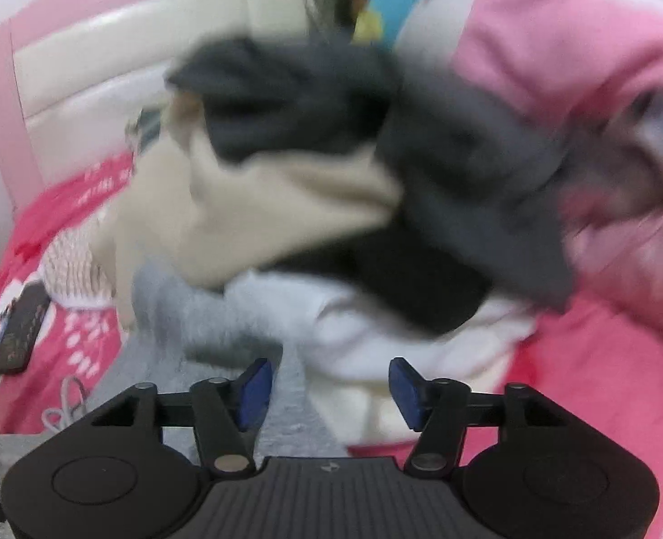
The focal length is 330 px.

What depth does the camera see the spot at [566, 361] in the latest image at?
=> The spot at [566, 361] in the latest image sits about 24.8 cm away.
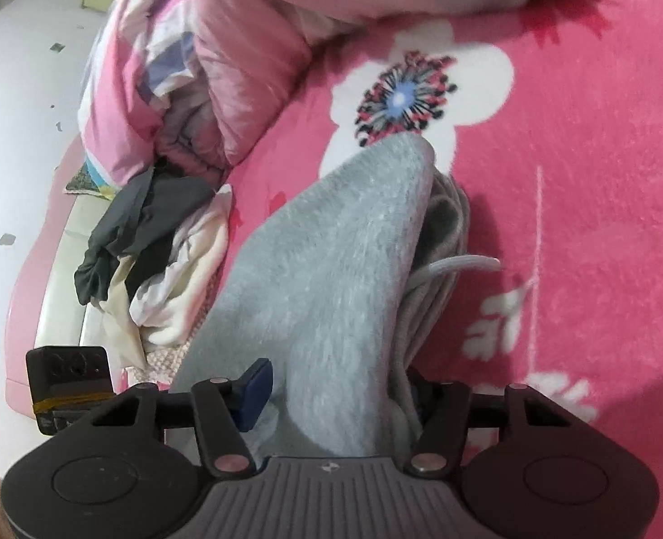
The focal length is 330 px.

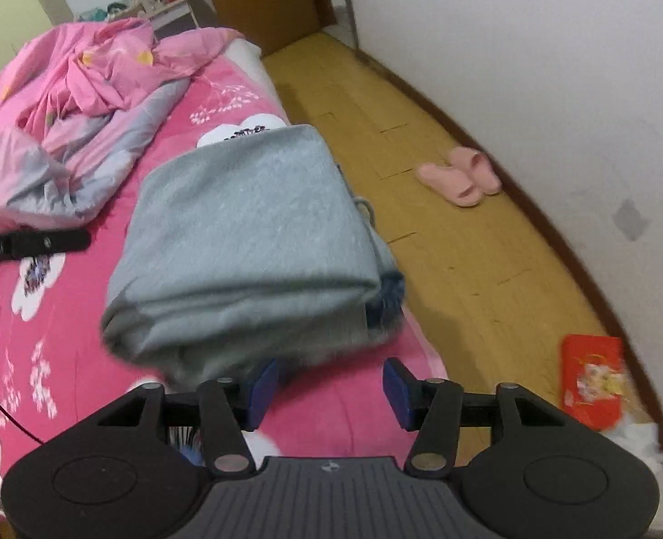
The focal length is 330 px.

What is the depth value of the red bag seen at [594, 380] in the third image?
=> About 63.4 cm.
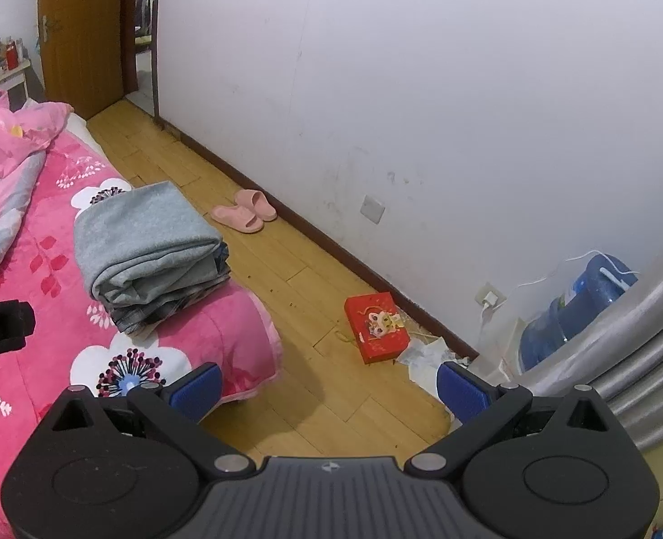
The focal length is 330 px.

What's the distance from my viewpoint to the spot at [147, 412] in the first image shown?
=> Maybe 6.7 cm.
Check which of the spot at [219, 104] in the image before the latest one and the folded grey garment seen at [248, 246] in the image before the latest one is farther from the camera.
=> The spot at [219, 104] in the image before the latest one.
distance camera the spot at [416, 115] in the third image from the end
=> 28.9 cm, roughly.
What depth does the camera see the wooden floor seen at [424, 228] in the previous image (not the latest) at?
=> I'd estimate 105.2 cm.
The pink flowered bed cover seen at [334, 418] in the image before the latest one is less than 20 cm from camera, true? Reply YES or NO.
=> NO
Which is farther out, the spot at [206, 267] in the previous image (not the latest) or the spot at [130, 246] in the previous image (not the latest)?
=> It's the spot at [130, 246] in the previous image (not the latest).
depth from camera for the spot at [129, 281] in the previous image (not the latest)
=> The spot at [129, 281] in the previous image (not the latest) sits about 26.4 cm away.
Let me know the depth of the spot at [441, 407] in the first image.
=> Depth: 7.7 cm.
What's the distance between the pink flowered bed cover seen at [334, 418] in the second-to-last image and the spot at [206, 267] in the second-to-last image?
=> Straight line: 19.6 cm.
